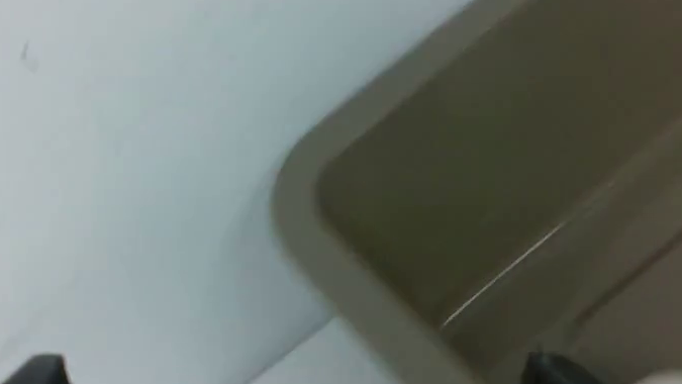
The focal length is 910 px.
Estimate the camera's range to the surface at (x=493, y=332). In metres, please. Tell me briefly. The camera is separated from the surface at (x=493, y=332) by 0.339 metres.
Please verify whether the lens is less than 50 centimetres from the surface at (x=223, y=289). yes
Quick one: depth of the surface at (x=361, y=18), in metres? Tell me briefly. The z-distance from the camera to the surface at (x=361, y=18) is 0.286 metres.
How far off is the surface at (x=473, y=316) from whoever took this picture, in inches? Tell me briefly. The distance between the lens and the surface at (x=473, y=316) is 13.6 inches.
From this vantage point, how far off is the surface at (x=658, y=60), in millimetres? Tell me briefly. The surface at (x=658, y=60) has a depth from the camera of 348 millimetres.
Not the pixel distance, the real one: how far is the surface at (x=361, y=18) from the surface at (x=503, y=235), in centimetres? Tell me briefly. The 3D distance between the surface at (x=361, y=18) and the surface at (x=503, y=235) comes to 10.5 centimetres.
